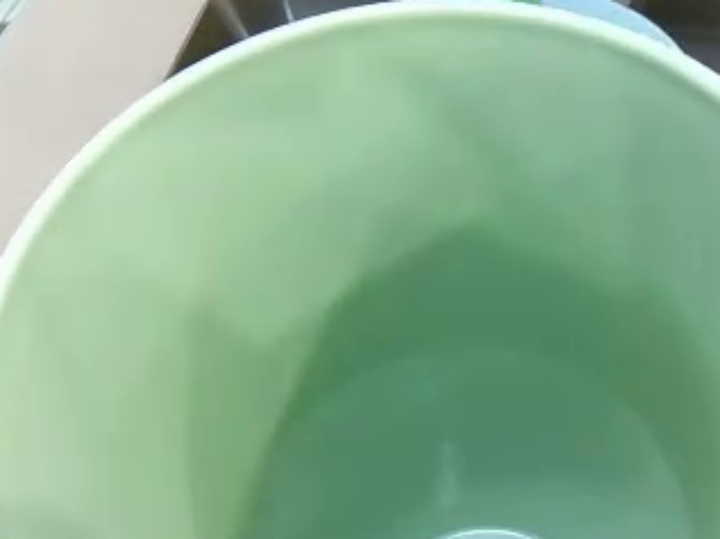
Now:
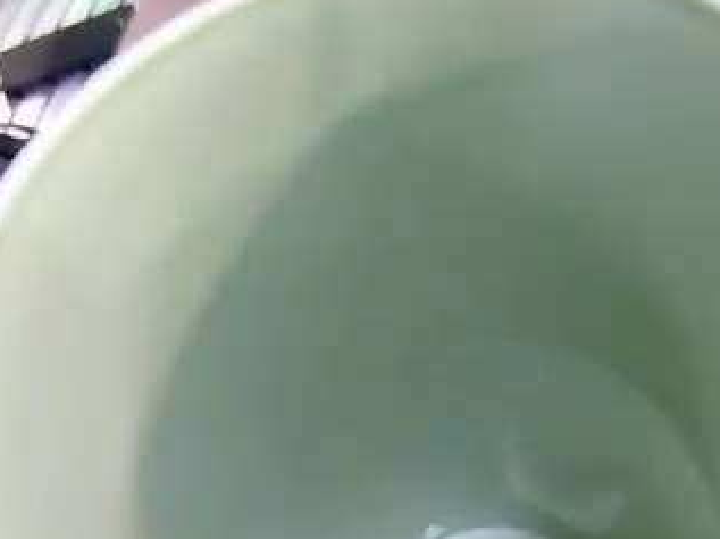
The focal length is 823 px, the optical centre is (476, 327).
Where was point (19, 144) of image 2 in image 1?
out of view
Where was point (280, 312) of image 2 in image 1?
out of view
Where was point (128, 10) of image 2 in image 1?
out of view
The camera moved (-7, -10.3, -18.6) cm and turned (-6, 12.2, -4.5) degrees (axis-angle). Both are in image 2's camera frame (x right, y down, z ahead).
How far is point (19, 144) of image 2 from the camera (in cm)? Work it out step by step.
In image 1: out of view, so can't triangulate
Depth by eye ≈ 62.9 cm
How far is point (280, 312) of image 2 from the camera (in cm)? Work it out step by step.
In image 1: out of view, so can't triangulate
Depth by eye ≈ 12.1 cm
